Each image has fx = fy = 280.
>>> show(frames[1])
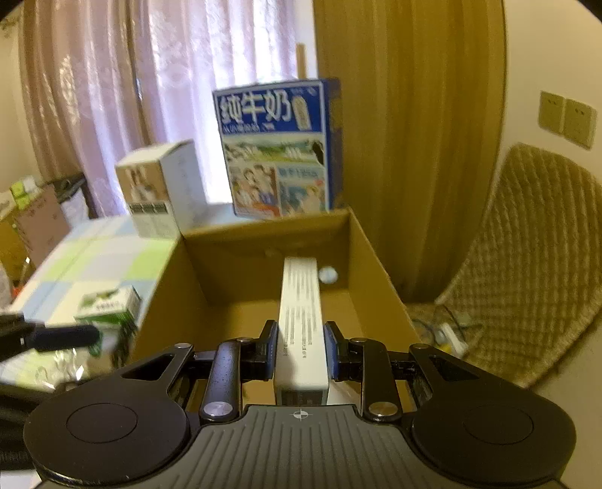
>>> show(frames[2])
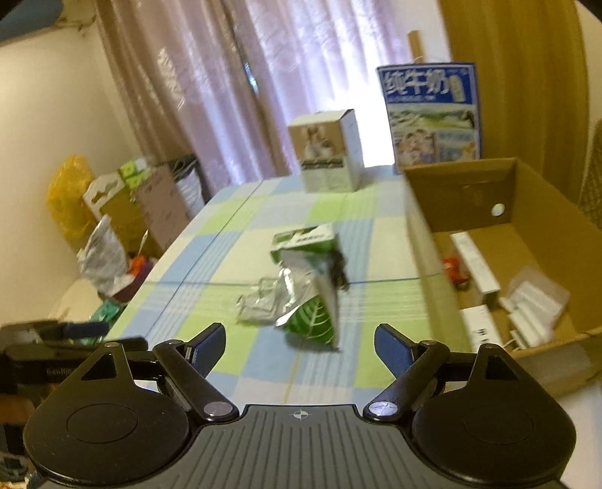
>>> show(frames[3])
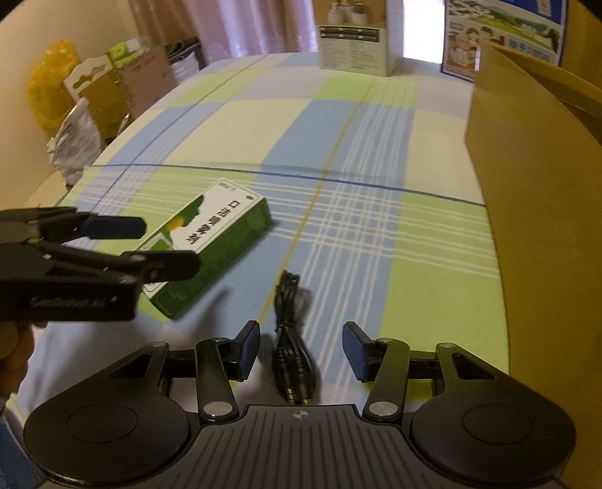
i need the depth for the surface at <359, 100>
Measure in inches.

13.3 in

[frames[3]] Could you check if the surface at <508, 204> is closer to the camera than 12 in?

yes

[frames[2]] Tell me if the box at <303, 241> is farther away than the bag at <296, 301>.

yes

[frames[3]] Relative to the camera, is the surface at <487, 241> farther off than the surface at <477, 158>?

no

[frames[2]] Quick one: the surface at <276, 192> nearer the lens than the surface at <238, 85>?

yes

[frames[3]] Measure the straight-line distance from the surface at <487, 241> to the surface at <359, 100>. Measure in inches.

10.4 in

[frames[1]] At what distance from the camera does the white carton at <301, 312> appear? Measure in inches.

5.3 in

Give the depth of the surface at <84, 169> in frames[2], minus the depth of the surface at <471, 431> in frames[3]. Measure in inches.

45.6 in

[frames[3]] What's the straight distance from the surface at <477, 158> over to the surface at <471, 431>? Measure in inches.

10.3 in

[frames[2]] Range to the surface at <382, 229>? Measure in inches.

19.5 in

